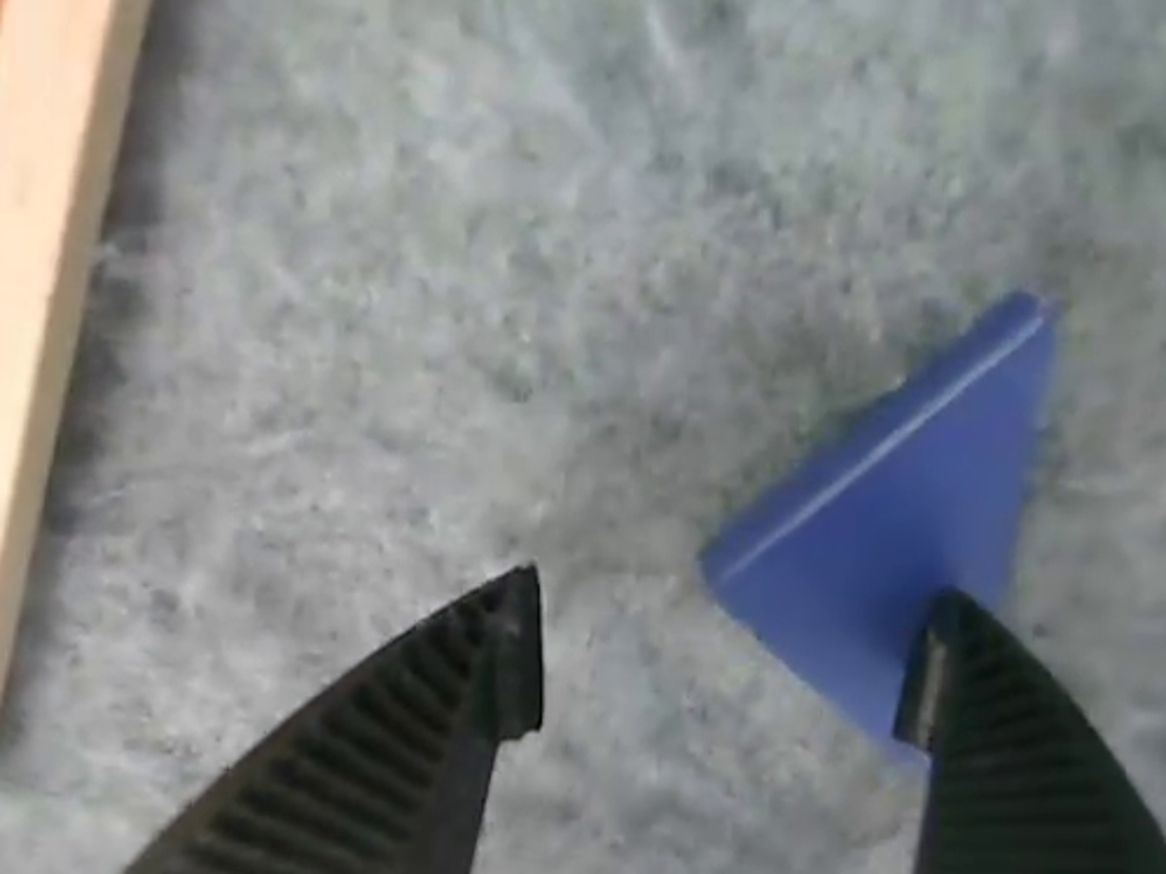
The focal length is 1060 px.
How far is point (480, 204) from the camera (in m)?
0.110
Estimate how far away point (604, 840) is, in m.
0.144
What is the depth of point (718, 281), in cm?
11.3
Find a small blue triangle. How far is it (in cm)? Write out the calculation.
Location: (900, 510)
Edge pixels: (790, 668), (1048, 378)
Apparent size = √((1048 − 790)² + (668 − 378)²) = 388 px
Actual size ≈ 4.3 cm
Distance = focal length × actual size ÷ apparent size = 1060 × 4.3 ÷ 388 = 11.7 cm
